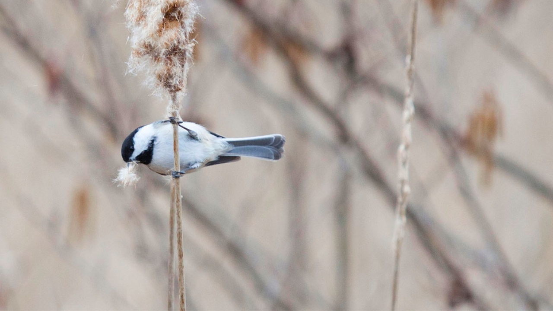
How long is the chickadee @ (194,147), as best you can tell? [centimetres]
I make the chickadee @ (194,147) about 12.3 cm.

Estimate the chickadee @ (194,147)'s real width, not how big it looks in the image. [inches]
Around 1.4 in across.

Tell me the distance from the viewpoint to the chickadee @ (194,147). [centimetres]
Somewhere near 56.8 cm.

